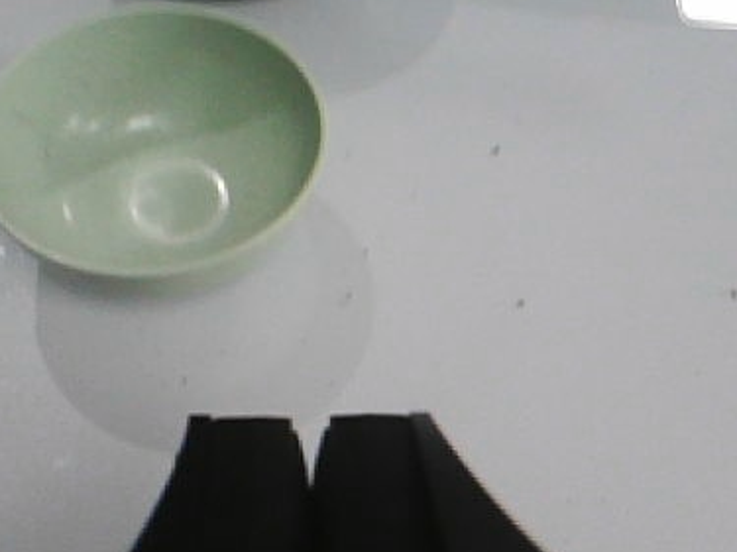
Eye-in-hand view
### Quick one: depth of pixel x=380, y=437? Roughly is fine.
approx. 11 cm

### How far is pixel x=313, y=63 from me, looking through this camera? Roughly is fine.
approx. 46 cm

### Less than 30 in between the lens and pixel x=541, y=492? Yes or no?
yes

